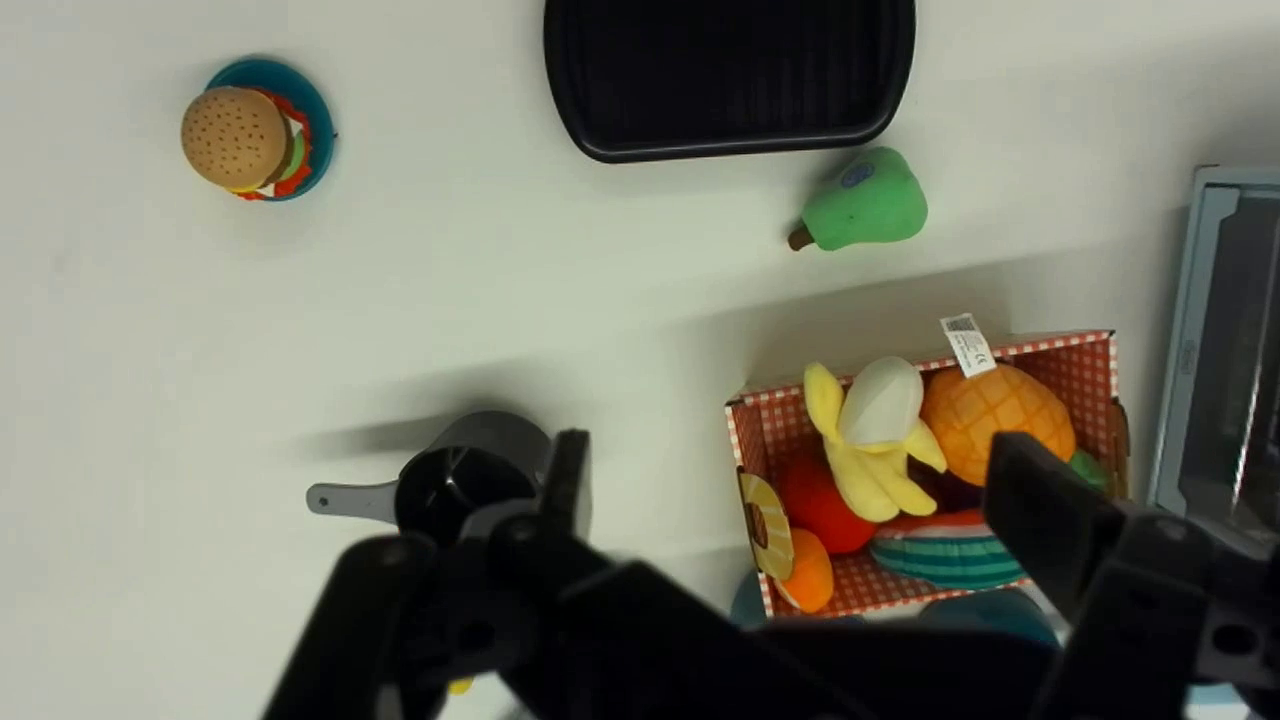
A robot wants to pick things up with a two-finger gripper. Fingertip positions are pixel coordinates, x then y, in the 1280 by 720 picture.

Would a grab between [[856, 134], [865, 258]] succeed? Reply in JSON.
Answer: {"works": true}

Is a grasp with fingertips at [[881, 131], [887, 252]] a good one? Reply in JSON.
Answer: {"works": true}

